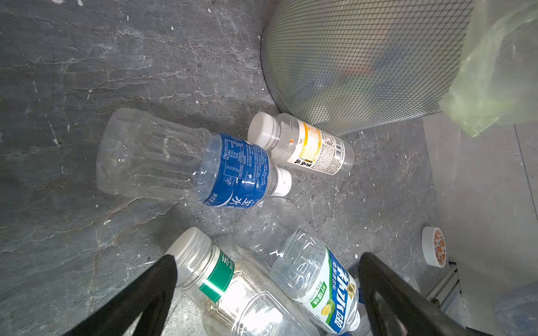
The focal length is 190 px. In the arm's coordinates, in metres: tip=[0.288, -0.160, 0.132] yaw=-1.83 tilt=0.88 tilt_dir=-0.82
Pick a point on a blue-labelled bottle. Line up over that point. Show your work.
Blue-labelled bottle: pixel (163, 160)
Going straight down, the gripper lands at: (213, 243)
Error right in the image ≈ -0.047 m
Error up in the image ≈ 0.058 m
Image right, in the arm's axes = (cos(yaw), sin(yaw)) = (cos(-1.83), sin(-1.83)) = (-0.256, -0.967)
Image up, in the arm's axes = (-sin(yaw), cos(yaw)) = (0.967, -0.256)
Move = error right × image right + error up × image up = -0.047 × (-0.256, -0.967) + 0.058 × (0.967, -0.256) = (0.068, 0.031) m
New position = tip + move = (0.288, -0.160) + (0.068, 0.031) = (0.356, -0.129) m
Length of the move = √(0.068² + 0.031²) = 0.075 m
Lined up before moving (within 0.02 m)? 0.075 ≥ 0.02, so no
